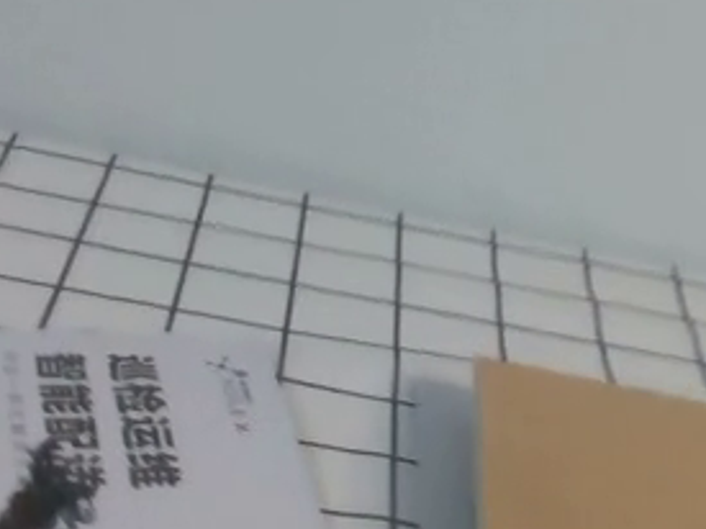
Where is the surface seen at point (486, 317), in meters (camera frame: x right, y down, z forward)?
(0.060, 0.024, 0.696)

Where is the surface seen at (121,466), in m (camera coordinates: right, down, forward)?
(-0.080, 0.070, 0.547)

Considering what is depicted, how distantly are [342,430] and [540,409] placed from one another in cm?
7.6

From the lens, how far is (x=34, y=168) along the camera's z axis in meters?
0.728

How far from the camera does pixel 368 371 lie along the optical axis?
0.635m

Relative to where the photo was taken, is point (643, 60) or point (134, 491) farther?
point (643, 60)

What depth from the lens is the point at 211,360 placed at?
24.08 inches

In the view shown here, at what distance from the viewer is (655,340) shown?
0.716m

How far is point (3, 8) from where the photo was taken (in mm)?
713

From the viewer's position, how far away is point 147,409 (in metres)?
0.576

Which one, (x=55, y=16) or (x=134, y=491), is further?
(x=55, y=16)

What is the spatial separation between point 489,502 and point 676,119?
0.887ft

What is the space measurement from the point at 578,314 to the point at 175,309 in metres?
0.193

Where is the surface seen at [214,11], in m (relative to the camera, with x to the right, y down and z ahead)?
(-0.063, -0.115, 0.708)

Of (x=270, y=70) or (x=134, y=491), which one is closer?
(x=134, y=491)

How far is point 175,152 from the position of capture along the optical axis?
0.748 meters

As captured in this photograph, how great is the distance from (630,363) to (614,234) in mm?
93

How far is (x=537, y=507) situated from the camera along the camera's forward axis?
530 millimetres

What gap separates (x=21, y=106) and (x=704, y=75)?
0.319m

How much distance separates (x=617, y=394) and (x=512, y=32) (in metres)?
0.190

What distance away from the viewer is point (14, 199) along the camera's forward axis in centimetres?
69.8
